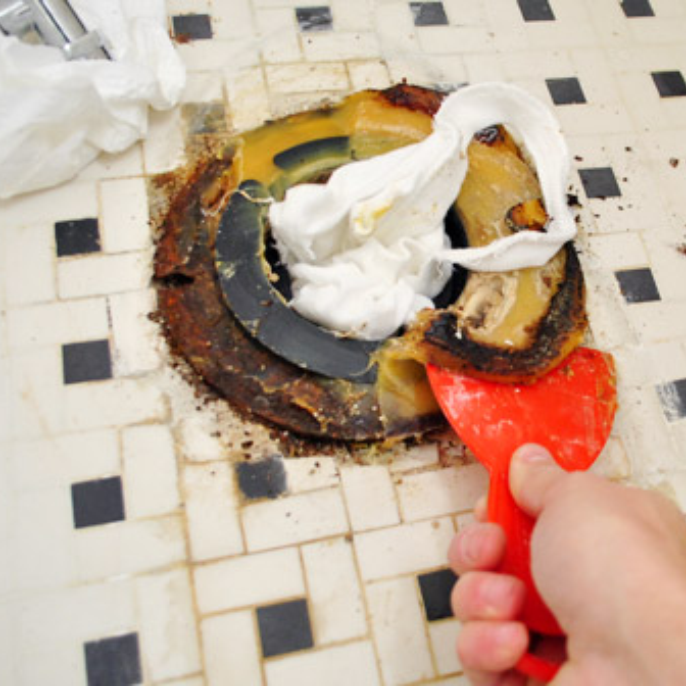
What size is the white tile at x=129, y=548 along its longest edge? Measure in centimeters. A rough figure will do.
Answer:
Approximately 5 cm.
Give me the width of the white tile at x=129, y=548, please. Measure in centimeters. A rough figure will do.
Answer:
Approximately 3 cm.
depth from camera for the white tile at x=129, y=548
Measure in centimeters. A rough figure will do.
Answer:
Approximately 62 cm.
